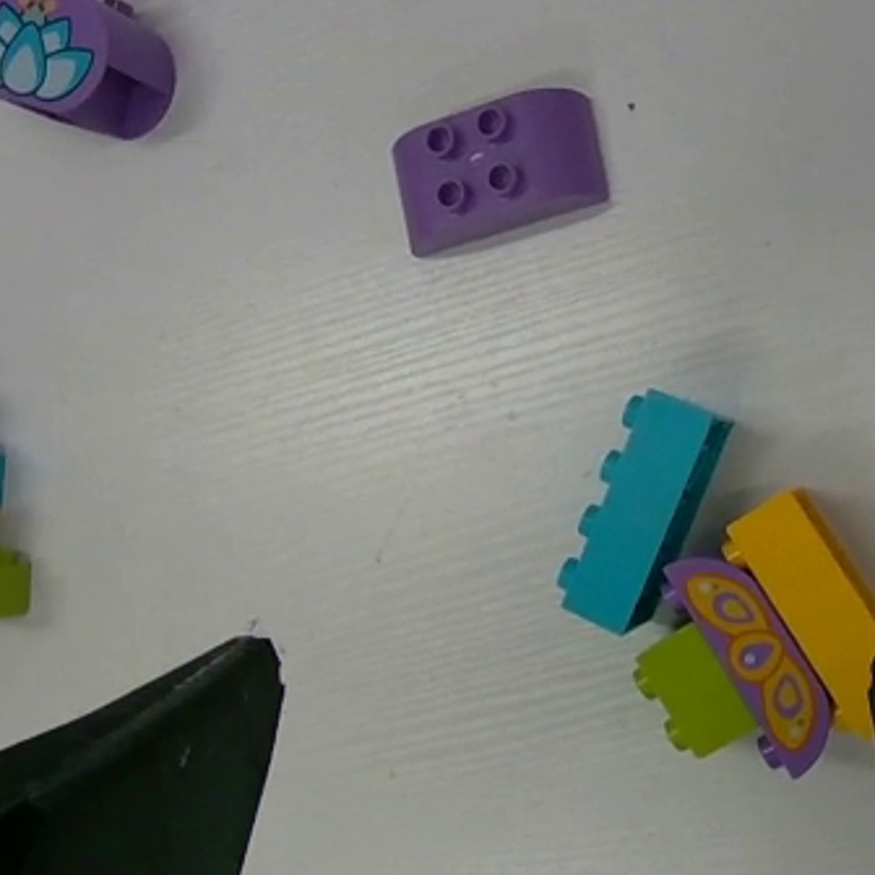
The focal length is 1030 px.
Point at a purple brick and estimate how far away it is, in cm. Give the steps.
Position in the image: (511, 162)
Opposite edges: (403, 195), (597, 137)
Span in the image = √((597 − 403)² + (195 − 137)²) = 202 px
Actual span ≈ 5.9 cm
Depth = focal length × actual span ÷ span in the image = 1030 × 5.9 ÷ 202 = 30.1 cm
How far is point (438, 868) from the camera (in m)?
0.323
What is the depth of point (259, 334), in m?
0.335
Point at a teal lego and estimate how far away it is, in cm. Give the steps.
Position in the image: (657, 480)
Opposite edges: (593, 621), (685, 403)
Span in the image = √((685 − 593)² + (621 − 403)²) = 237 px
Actual span ≈ 6.2 cm
Depth = focal length × actual span ÷ span in the image = 1030 × 6.2 ÷ 237 = 26.9 cm
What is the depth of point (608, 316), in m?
0.298
